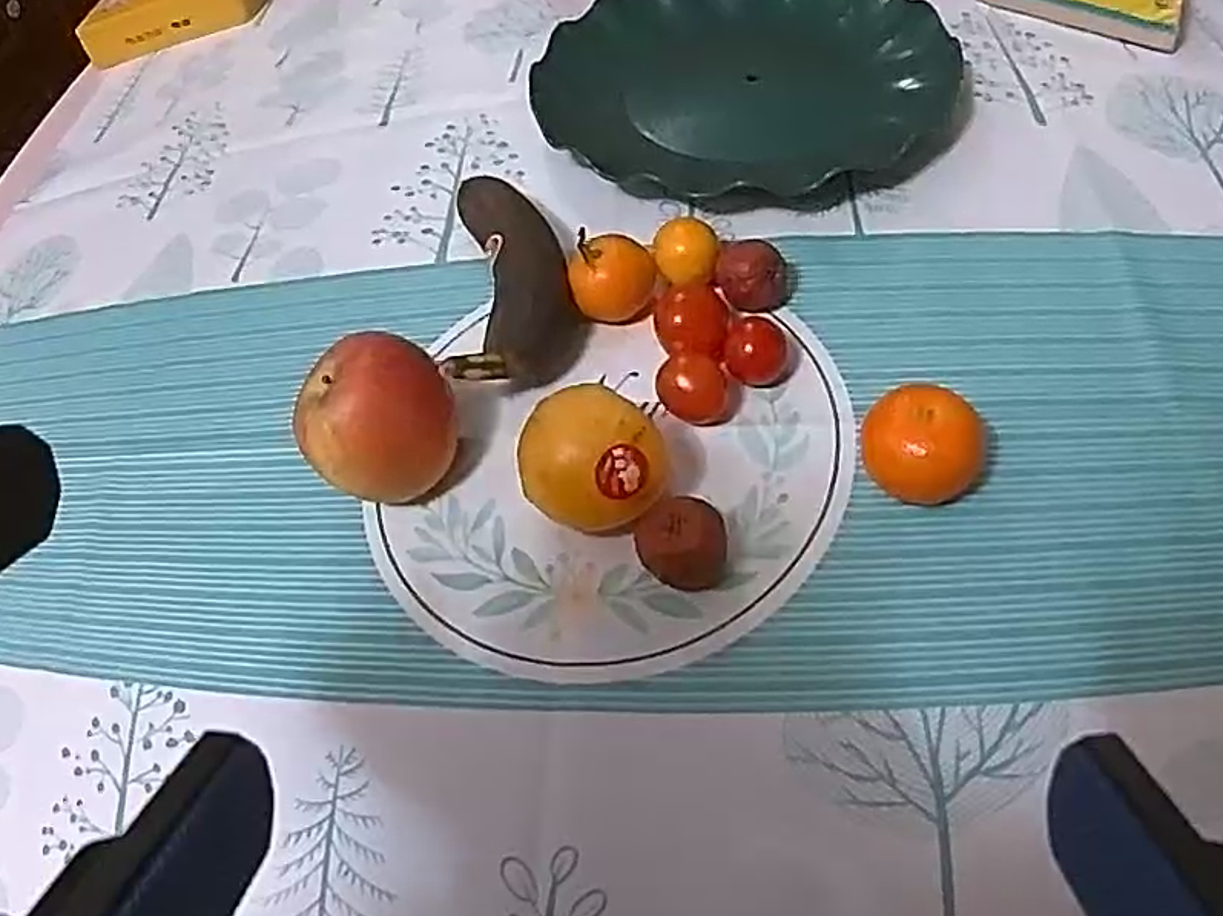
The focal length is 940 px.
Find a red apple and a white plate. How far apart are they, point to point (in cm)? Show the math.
Red apple: at (379, 433), depth ≈ 34.8 cm
White plate: at (516, 593), depth ≈ 35.4 cm
Gap across the image ≈ 8.0 cm
Depth gap = 35.4 - 34.8 = 0.6 cm
Straight-line distance = √(gap across the image² + depth gap²) = √(8.0² + 0.6²) = 8.0 cm
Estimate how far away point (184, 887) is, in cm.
8.8
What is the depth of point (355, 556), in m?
0.37
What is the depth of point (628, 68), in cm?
52.7
